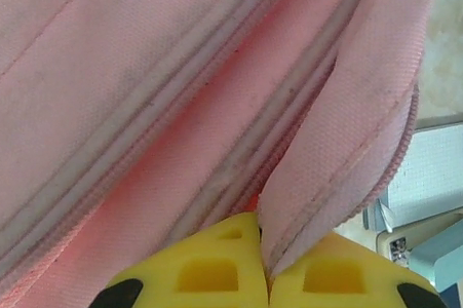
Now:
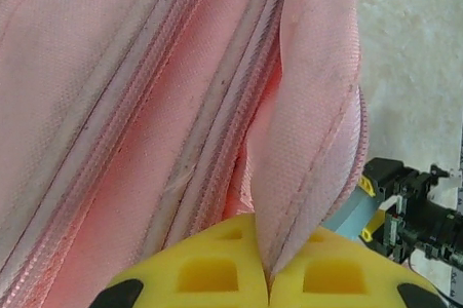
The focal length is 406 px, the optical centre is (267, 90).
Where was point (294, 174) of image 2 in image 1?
moved
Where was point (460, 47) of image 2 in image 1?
out of view
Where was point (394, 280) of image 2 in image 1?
on the gripper
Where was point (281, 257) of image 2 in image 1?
on the gripper
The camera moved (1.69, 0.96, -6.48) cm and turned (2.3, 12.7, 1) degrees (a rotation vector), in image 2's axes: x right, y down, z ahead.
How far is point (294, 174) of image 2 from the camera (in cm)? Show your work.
Match in image 1: it moved, so can't triangulate
Estimated depth ~ 7.2 cm
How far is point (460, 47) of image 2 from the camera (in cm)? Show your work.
Match in image 1: out of view, so can't triangulate
Estimated depth ~ 76.5 cm
